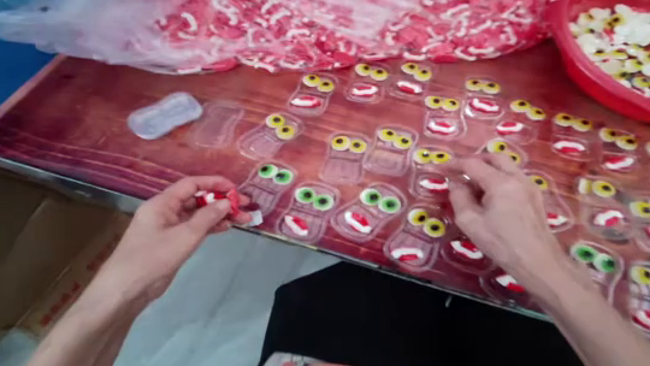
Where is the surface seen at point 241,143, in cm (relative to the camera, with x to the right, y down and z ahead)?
(-9.3, -6.0, 42.0)

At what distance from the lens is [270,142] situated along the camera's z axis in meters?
0.418

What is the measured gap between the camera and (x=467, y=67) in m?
0.437

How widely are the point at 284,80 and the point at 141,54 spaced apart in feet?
0.550

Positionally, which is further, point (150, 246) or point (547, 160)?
point (547, 160)

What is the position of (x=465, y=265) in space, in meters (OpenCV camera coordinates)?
(0.131, 0.096, 0.376)

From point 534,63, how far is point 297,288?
1.498 ft

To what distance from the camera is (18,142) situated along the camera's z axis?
1.412 feet

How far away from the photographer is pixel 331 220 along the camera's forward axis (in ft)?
1.281

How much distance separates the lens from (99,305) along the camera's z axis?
0.267 meters

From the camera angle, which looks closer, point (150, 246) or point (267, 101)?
point (150, 246)

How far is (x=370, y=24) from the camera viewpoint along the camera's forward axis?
394mm

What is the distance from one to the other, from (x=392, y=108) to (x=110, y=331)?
0.358 metres

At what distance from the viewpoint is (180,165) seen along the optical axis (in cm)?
41.9

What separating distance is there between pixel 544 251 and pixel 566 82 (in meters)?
0.304

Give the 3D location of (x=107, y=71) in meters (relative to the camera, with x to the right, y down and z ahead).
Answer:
(-0.280, -0.190, 0.457)

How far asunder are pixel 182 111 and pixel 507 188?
0.347 meters

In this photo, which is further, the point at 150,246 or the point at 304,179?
the point at 304,179

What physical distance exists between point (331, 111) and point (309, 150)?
2.68 inches

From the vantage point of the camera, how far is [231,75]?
0.448 m

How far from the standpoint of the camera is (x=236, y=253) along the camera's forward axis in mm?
982
